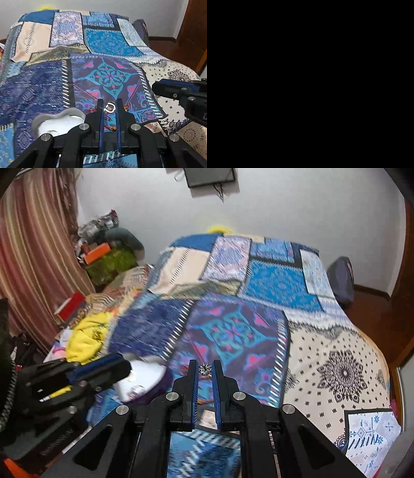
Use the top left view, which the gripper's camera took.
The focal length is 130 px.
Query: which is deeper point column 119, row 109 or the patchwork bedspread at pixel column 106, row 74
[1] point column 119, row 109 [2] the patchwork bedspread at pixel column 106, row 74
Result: [2]
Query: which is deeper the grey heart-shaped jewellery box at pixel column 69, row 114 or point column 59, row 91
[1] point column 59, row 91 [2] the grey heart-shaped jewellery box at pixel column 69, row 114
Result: [1]
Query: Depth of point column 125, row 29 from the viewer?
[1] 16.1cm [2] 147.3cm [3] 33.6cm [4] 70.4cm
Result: [4]
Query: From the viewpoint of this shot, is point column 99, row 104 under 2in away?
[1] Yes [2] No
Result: [2]
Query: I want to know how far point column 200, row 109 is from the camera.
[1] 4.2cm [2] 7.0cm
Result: [2]
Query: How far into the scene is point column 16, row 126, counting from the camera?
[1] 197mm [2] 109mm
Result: [1]
